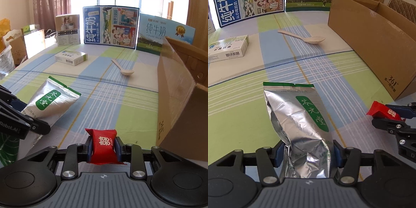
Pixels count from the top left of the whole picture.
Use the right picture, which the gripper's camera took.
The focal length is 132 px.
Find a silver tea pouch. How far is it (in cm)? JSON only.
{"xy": [297, 118], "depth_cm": 13.1}
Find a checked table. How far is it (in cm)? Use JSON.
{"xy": [232, 107], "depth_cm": 20.3}
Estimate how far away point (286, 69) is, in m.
0.258
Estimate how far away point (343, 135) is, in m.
0.193
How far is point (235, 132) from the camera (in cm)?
18.2
